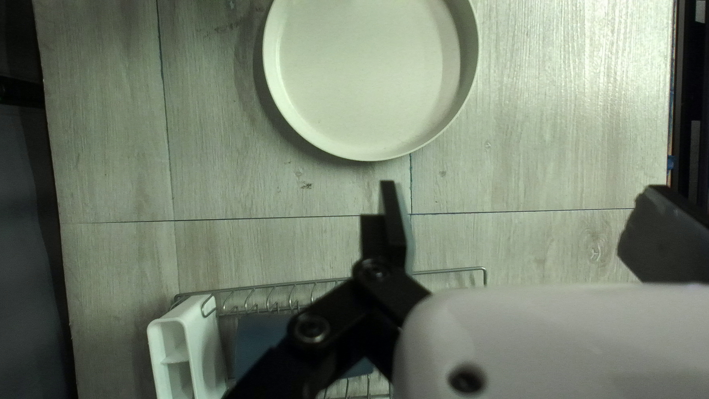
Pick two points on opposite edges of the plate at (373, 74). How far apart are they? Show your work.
Actual size ≈ 24.1 cm
Edge pixels: (266, 80), (472, 80)
Size in the image = 472 - 266 = 206 px
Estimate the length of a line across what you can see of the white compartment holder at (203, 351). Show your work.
Actual size ≈ 8.8 cm
Edge pixels: (150, 355), (220, 345)
Size in the image = √((220 - 150)² + (355 - 345)²) = 71 px
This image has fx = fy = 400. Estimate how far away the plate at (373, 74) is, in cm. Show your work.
Distance = focal length × actual size / size in the image = 400 × 24.1 / 206 = 46.8 cm
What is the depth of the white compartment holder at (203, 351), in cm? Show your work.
Distance = focal length × actual size / size in the image = 400 × 8.8 / 71 = 49.6 cm
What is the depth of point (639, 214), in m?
0.142
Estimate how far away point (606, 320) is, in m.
0.073
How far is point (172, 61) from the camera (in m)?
0.494
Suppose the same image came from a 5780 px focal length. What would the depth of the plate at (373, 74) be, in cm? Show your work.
Distance = focal length × actual size / size in the image = 5780 × 24.1 / 206 = 676.2 cm
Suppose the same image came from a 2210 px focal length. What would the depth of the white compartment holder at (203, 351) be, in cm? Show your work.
Distance = focal length × actual size / size in the image = 2210 × 8.8 / 71 = 273.9 cm
